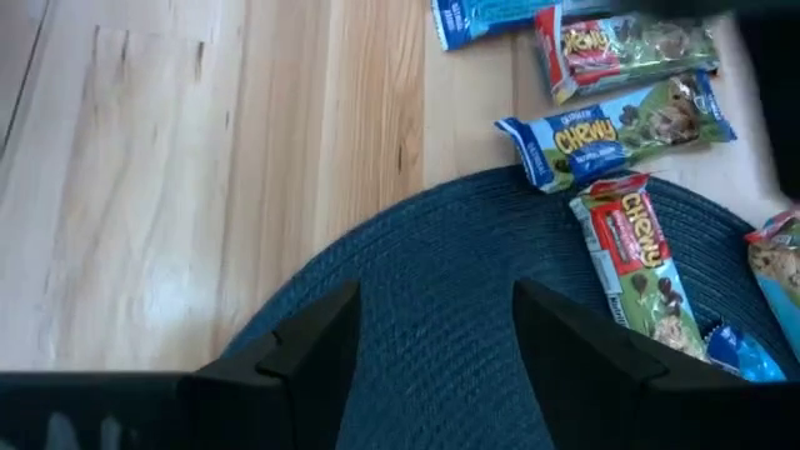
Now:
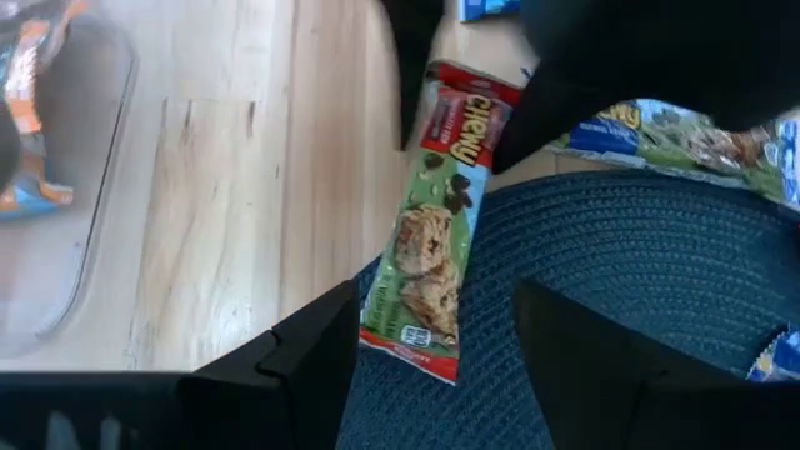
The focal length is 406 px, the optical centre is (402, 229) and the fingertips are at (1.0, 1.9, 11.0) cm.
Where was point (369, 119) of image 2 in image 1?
[331, 68]
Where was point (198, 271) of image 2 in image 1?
[129, 224]
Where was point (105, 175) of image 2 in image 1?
[18, 104]
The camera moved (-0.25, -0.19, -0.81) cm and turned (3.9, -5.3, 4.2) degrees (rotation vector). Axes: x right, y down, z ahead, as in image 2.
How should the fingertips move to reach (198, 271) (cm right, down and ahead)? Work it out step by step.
Same point in image 1: (129, 224)
Lens distortion: small
Corrected for the turn = (129, 224) rotated by (-3.9, 5.3, -4.2) degrees = (181, 269)
Parallax in x = 181 − 198 = -17 px
Pixels from centre = 181 − 402 = -221 px
Depth = (focal length × move right − pixels from centre × move ahead) / parallax = (406 × (-0.25) − (-221) × (-0.81)) / (-17) = (-101.5 − 179.01) / (-17) = -280.51 / (-17) = 16.5 cm
Right of the camera = (x − centre x) × depth / focal length = (198 − 402) × 16.5 / 406 = -8.3 cm
Down from the camera = (y − centre y) × depth / focal length = (271 − 229) × 16.5 / 406 = 1.7 cm
Offset = (right, down, depth) − fingertips = (-8.3, 1.7, 16.5) − (1.0, 1.9, 11.0) = (-9.3, -0.2, 5.5) cm
Between the fingers? no
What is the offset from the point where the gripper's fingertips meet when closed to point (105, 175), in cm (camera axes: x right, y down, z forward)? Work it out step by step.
Same point in image 1: (18, 104)
Lens distortion: small
Corrected for the turn = (18, 104) rotated by (-3.9, 5.3, -4.2) degrees = (82, 166)
Parallax in x = 82 − 105 = -23 px
Pixels from centre = 82 − 402 = -320 px
Depth = (focal length × move right − pixels from centre × move ahead) / parallax = (406 × (-0.25) − (-320) × (-0.81)) / (-23) = (-101.5 − 259.2) / (-23) = -360.7 / (-23) = 15.7 cm
Right of the camera = (x − centre x) × depth / focal length = (105 − 402) × 15.7 / 406 = -11.5 cm
Down from the camera = (y − centre y) × depth / focal length = (175 − 229) × 15.7 / 406 = -2.1 cm
Offset = (right, down, depth) − fingertips = (-11.5, -2.1, 15.7) − (1.0, 1.9, 11.0) = (-12.5, -4.0, 4.7) cm
Between the fingers? no
